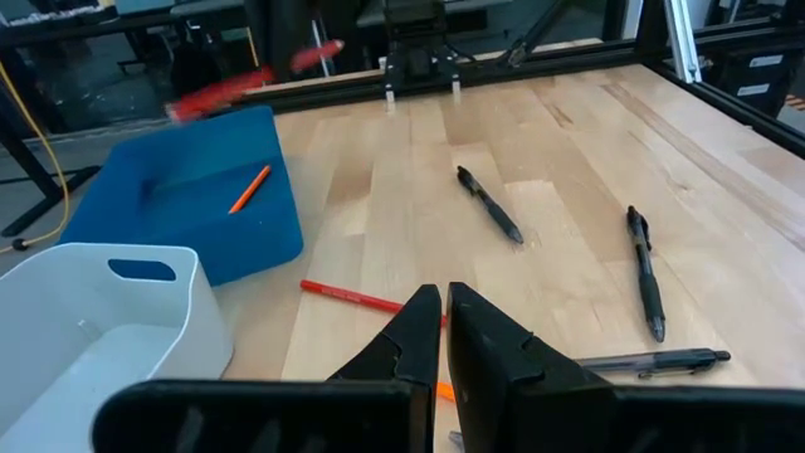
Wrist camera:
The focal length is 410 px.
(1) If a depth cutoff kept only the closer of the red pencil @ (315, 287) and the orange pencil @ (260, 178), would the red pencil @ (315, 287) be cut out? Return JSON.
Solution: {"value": "no"}
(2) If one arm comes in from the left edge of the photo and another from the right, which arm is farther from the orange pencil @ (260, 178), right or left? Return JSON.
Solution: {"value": "right"}
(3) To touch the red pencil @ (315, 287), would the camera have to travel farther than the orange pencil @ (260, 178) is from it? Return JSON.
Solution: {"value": "no"}
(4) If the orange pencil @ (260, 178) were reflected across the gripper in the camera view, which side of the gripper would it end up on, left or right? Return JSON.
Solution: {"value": "right"}
